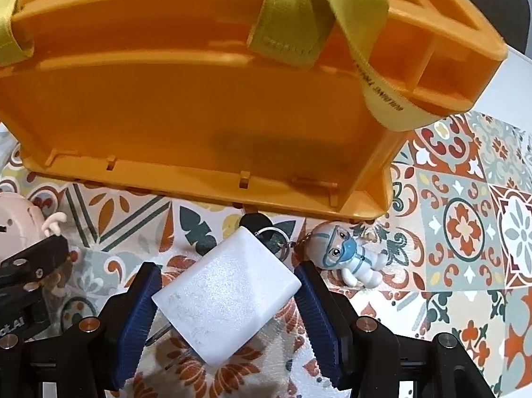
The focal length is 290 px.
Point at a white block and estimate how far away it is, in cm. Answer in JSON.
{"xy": [234, 290], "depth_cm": 10.1}
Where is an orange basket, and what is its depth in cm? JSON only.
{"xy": [142, 87], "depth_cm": 11.8}
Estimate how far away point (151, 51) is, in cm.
9.5
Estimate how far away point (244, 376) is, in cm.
14.5
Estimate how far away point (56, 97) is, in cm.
13.1
